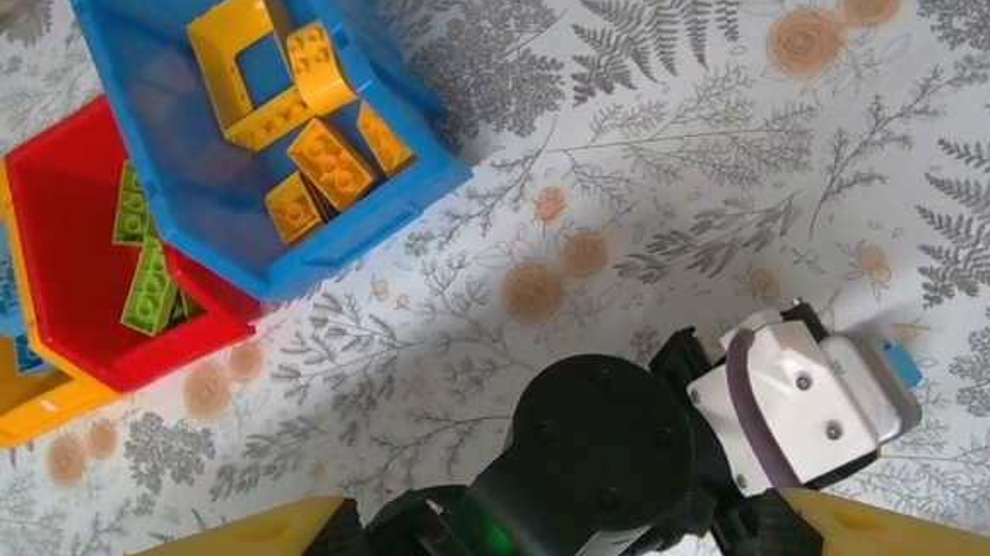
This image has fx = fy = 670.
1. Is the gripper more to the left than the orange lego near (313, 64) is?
No.
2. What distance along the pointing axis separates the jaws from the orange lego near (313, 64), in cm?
37.8
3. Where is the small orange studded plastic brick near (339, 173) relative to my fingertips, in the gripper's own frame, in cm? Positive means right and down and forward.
-13.8, 5.7, 35.4
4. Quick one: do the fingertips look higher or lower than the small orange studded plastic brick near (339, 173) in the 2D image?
Lower.
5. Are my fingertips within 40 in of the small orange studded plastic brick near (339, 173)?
Yes.
